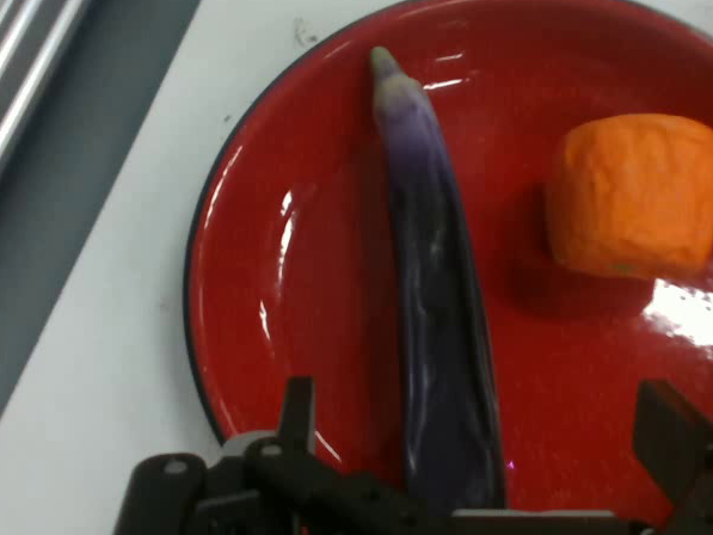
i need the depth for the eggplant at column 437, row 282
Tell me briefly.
Close to 258 mm.
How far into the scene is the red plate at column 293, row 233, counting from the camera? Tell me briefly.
311 mm from the camera.
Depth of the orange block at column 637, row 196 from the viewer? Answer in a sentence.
The camera is 245 mm from the orange block at column 637, row 196.
